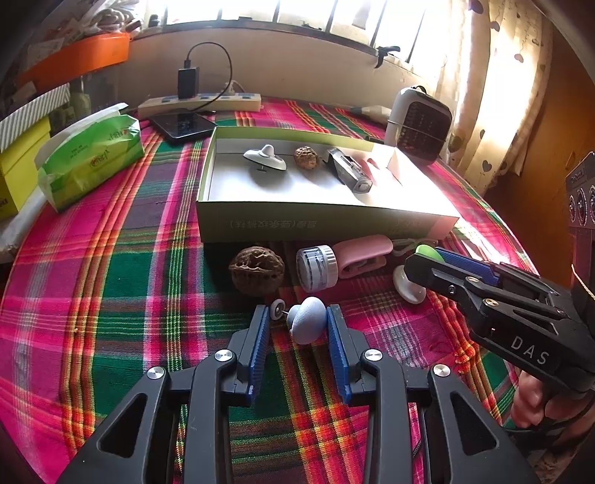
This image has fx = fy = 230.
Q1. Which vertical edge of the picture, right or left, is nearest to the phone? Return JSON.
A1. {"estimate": "left"}

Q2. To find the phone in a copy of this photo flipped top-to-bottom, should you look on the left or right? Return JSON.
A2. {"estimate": "left"}

